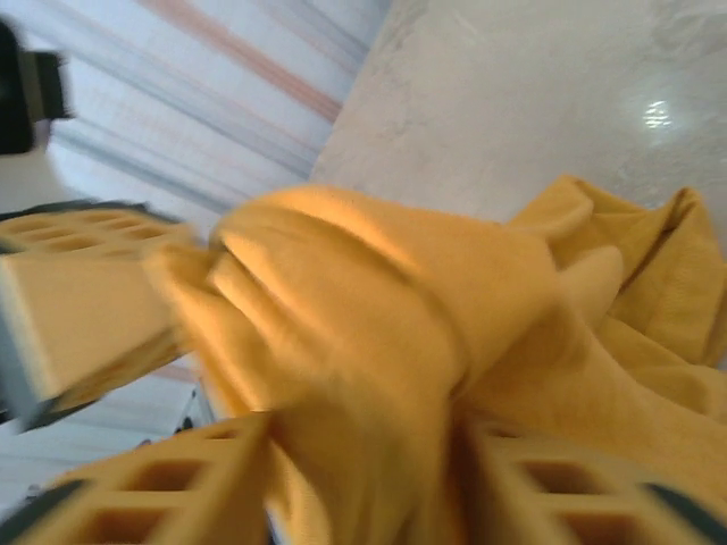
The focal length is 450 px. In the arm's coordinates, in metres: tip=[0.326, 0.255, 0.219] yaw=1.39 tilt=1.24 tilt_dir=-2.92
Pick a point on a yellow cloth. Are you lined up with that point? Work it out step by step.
Yellow cloth: at (357, 315)
Spot straight below the gripper: (364, 431)
Error right in the picture ≈ 0.018 m
Error up in the picture ≈ 0.013 m
Picture right, in the arm's axes = (cos(yaw), sin(yaw)) = (cos(1.39), sin(1.39)) = (0.180, 0.984)
Picture up, in the arm's axes = (-sin(yaw), cos(yaw)) = (-0.984, 0.180)
Move = error right × picture right + error up × picture up = 0.018 × (0.180, 0.984) + 0.013 × (-0.984, 0.180) = (-0.010, 0.020) m
New position = tip + move = (0.326, 0.255) + (-0.010, 0.020) = (0.316, 0.275) m
Length of the move = √((-0.010)² + 0.020²) = 0.022 m
Lined up (within 0.02 m)? 0.022 ≥ 0.02, so no
